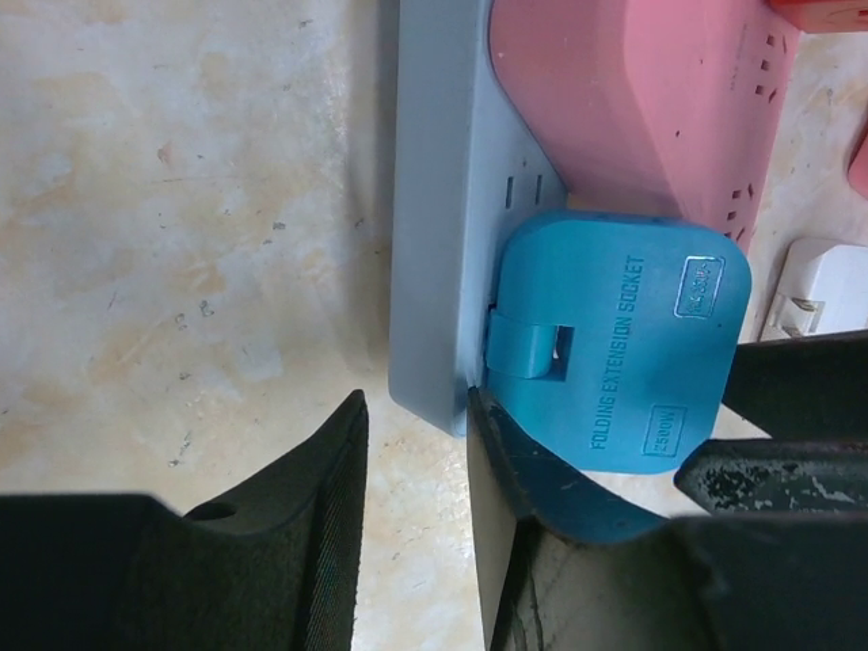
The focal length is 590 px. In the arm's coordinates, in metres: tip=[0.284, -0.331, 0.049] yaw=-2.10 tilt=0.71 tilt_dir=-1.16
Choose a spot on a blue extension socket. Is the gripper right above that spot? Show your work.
Blue extension socket: pixel (624, 288)
Spot straight below the gripper: (408, 391)
Offset right in the picture ≈ 0.040 m
Offset up in the picture ≈ 0.031 m
Picture right, in the arm's axes = (cos(yaw), sin(yaw)) = (cos(-2.10), sin(-2.10)) = (-0.505, -0.863)
Picture up, in the arm's axes = (-sin(yaw), cos(yaw)) = (0.863, -0.505)
Move = offset right × picture right + offset up × picture up = 0.040 × (-0.505, -0.863) + 0.031 × (0.863, -0.505) = (0.007, -0.050) m
Target = tip + move = (0.284, -0.331) + (0.007, -0.050) = (0.291, -0.381) m
Distance to move = √(0.007² + (-0.050)²) = 0.050 m
Lined up (within 0.02 m)? 0.050 ≥ 0.02, so no
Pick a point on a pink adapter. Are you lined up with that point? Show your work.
Pink adapter: pixel (644, 80)
Spot straight below the gripper: (408, 391)
Offset right in the picture ≈ 0.034 m
Offset up in the picture ≈ 0.076 m
Picture right, in the arm's axes = (cos(yaw), sin(yaw)) = (cos(-2.10), sin(-2.10)) = (-0.505, -0.863)
Picture up, in the arm's axes = (-sin(yaw), cos(yaw)) = (0.863, -0.505)
Move = offset right × picture right + offset up × picture up = 0.034 × (-0.505, -0.863) + 0.076 × (0.863, -0.505) = (0.048, -0.068) m
Target = tip + move = (0.284, -0.331) + (0.048, -0.068) = (0.332, -0.399) m
Distance to move = √(0.048² + (-0.068)²) = 0.083 m
Lined up (within 0.02 m)? 0.083 ≥ 0.02, so no
